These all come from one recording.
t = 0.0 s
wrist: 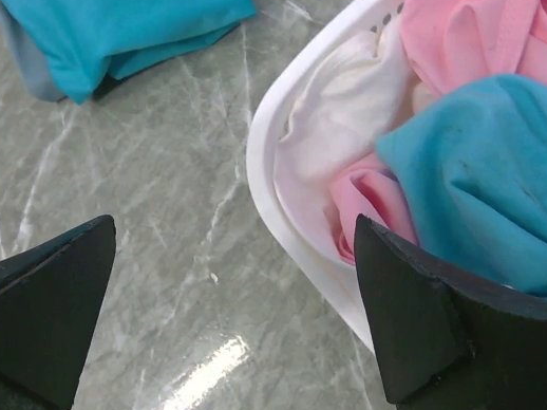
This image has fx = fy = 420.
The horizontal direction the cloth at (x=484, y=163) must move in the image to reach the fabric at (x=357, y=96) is left.
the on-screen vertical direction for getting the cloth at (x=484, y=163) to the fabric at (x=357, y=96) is up
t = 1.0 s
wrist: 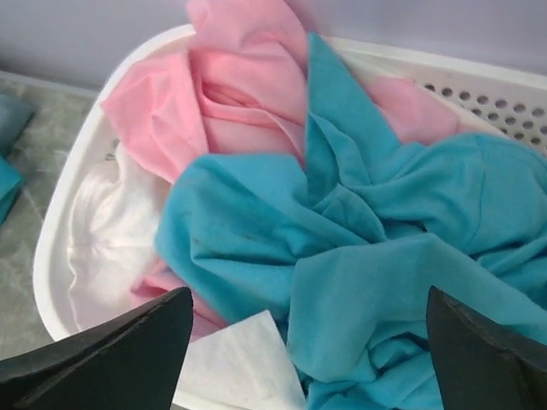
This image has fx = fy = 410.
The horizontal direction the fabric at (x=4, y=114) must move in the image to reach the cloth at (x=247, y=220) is right.
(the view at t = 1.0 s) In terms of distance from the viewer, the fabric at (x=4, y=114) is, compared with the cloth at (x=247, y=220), farther.
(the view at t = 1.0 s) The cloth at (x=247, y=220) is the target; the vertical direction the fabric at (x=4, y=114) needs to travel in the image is down.
